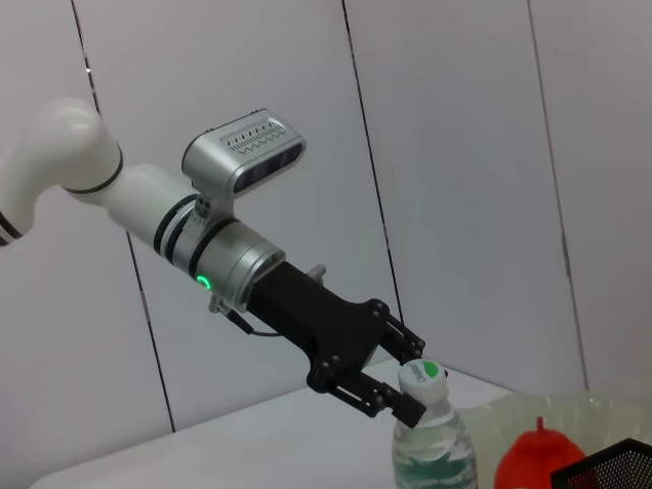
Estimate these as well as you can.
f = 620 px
Is the surface at x=244, y=432 or is the surface at x=407, y=262 the farther one from the camera? -> The surface at x=407, y=262.
From this vantage point, how far off is the surface at x=110, y=331 in m? Round it. -> Approx. 0.88 meters.
Quick check: how far is the surface at x=108, y=324 from the surface at x=244, y=432 in m? Round it. -> Approx. 0.24 meters.
Less than 0.62 meters from the camera: is that where the surface at x=108, y=324 is? -> No.
Estimate how far from the lens the surface at x=140, y=149 is. [m] Round it. -> Approx. 0.88 meters.
